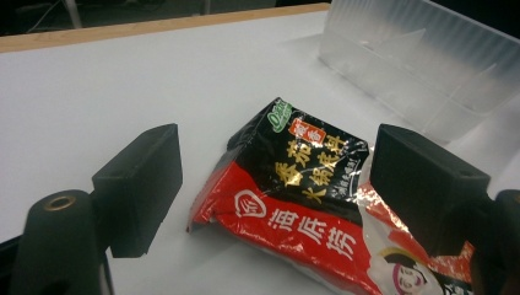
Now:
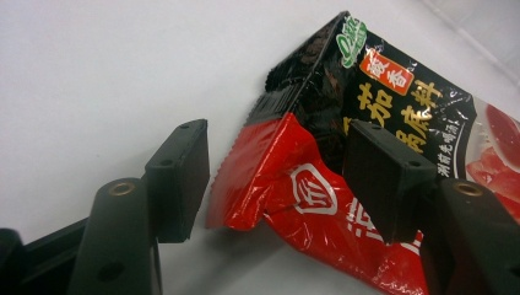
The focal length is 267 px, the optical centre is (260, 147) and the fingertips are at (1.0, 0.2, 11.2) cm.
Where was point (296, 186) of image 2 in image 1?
[237, 202]
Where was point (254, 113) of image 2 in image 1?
[218, 165]
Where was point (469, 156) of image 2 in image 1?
[360, 180]
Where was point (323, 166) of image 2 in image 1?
[259, 192]
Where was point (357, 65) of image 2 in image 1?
[286, 130]
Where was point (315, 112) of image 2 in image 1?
[253, 160]
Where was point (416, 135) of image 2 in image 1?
[327, 170]
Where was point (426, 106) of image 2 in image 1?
[334, 151]
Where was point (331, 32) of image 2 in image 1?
[266, 112]
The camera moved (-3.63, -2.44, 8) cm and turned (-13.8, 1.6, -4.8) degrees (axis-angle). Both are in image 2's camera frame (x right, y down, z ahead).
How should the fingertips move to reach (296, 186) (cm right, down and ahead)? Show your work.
Match in image 1: (237, 202)
Lens distortion: small
Without the rotation = (237, 202) rotated by (13.8, -1.6, 4.8) degrees = (228, 135)
Parallax in x = 228 - 296 = -68 px
Pixels from centre = 228 - 260 = -32 px
Depth = (focal length · move right - pixels from centre · move ahead) / parallax = (267 · (-3.63) - (-32) · 8) / (-68) = (-969.21 - (-256)) / (-68) = -713.21 / (-68) = 10.5 cm
Right of the camera = (x - centre x) · depth / focal length = (296 - 260) · 10.5 / 267 = 1.4 cm
Down from the camera = (y - centre y) · depth / focal length = (186 - 147) · 10.5 / 267 = 1.5 cm
From the fingertips = (right, down, depth) - fingertips = (1.4, 1.5, 10.5) - (1.0, 0.2, 11.2) = (0.4, 1.3, -0.7) cm
If I closed now, would that point be between the fingertips? maybe
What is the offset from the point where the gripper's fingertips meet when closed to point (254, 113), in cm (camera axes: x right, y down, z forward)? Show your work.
Match in image 1: (218, 165)
Lens distortion: small
Without the rotation = (218, 165) rotated by (13.8, -1.6, 4.8) degrees = (211, 96)
Parallax in x = 211 - 254 = -43 px
Pixels from centre = 211 - 260 = -49 px
Depth = (focal length · move right - pixels from centre · move ahead) / parallax = (267 · (-3.63) - (-49) · 8) / (-43) = (-969.21 - (-392)) / (-43) = -577.21 / (-43) = 13.4 cm
Right of the camera = (x - centre x) · depth / focal length = (254 - 260) · 13.4 / 267 = -0.3 cm
Down from the camera = (y - centre y) · depth / focal length = (113 - 147) · 13.4 / 267 = -1.7 cm
From the fingertips = (right, down, depth) - fingertips = (-0.3, -1.7, 13.4) - (1.0, 0.2, 11.2) = (-1.3, -1.9, 2.2) cm
If I closed now, would that point be between the fingertips? no
